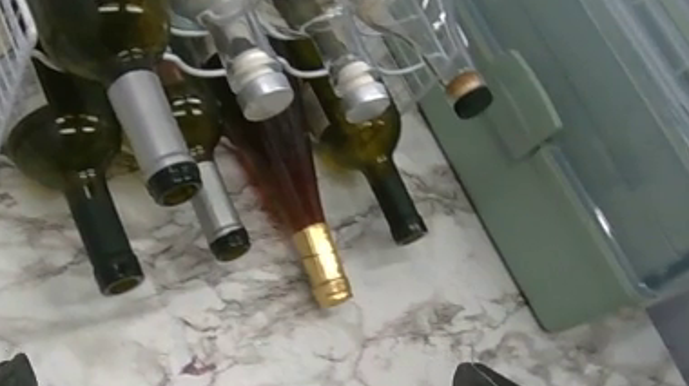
Query: A laser rangefinder at the camera fires one pulse that strikes both the gold cap at column 314, row 243 and the black-necked bottle at column 97, row 2. Does the reflection off the gold cap at column 314, row 243 come back later?
1: no 2: yes
Result: 2: yes
Query: After mirroring the image left-to-right, would the gold cap at column 314, row 243 sit to the right or left of the black-necked bottle at column 97, row 2?
1: right 2: left
Result: 2: left
Query: A time-of-flight sensor at the camera times light round trips. Which gives the longer round trip: the gold cap at column 314, row 243 or the black-necked bottle at column 97, row 2?
1: the black-necked bottle 2: the gold cap
Result: 2: the gold cap
Query: If the gold cap at column 314, row 243 and the black-necked bottle at column 97, row 2 were both pushed leftward across the camera's view, which of the black-necked bottle at column 97, row 2 or the gold cap at column 314, row 243 would be in the lead?
1: the gold cap 2: the black-necked bottle
Result: 2: the black-necked bottle
Query: With y measured upward from the image's bottom edge, which of the black-necked bottle at column 97, row 2 or the gold cap at column 314, row 243 comes first when sorting by y ascending?
1: the gold cap 2: the black-necked bottle
Result: 1: the gold cap
